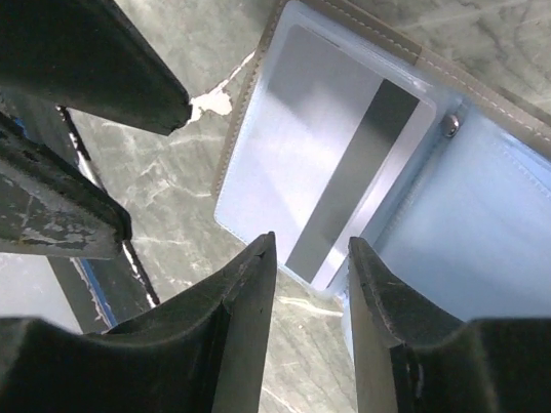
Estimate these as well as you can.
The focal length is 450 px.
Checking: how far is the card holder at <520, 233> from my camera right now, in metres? Around 0.114 m.
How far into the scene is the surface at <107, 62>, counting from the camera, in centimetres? It's about 11.9 cm away.
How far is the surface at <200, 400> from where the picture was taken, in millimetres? I'd estimate 64 mm.
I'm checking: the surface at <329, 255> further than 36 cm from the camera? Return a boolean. False
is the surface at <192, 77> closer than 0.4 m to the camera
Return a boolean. True
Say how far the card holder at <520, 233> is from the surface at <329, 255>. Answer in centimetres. Straight line: 6.9 cm.
